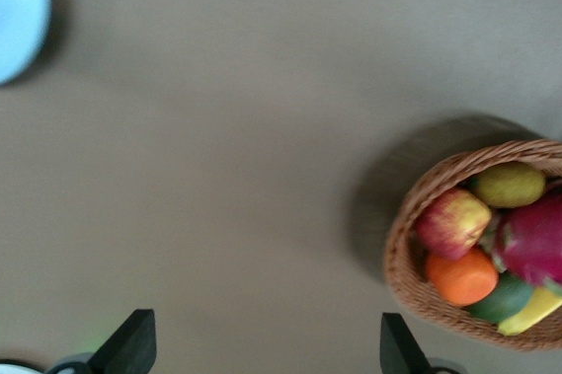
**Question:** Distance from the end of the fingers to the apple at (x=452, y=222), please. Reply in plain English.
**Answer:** The distance separating the apple at (x=452, y=222) from the fingertips is 25.8 cm.

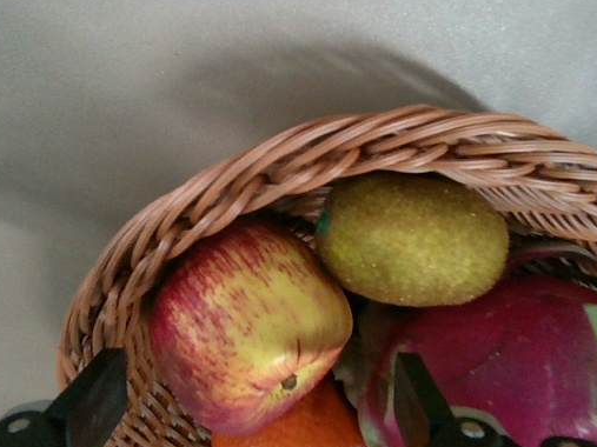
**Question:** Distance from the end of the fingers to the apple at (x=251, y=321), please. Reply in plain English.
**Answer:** The distance separating the apple at (x=251, y=321) from the fingertips is 3.8 cm.

